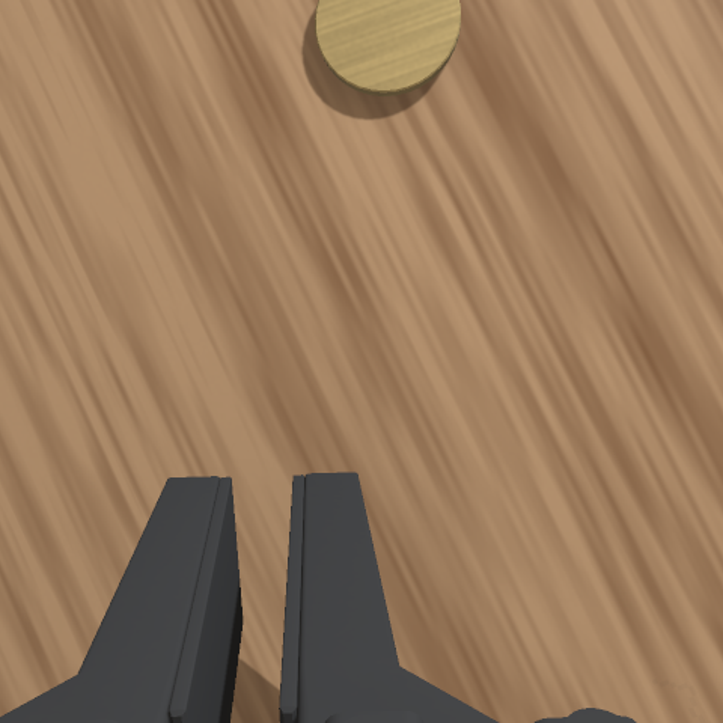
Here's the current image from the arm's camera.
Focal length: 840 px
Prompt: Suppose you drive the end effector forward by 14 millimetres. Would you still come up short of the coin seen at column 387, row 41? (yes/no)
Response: yes

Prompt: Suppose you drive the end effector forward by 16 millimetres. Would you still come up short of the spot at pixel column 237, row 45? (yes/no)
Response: yes

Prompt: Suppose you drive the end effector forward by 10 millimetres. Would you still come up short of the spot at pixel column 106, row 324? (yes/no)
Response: yes

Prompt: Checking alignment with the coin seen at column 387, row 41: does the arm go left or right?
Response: right

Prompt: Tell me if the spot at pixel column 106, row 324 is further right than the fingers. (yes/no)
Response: no

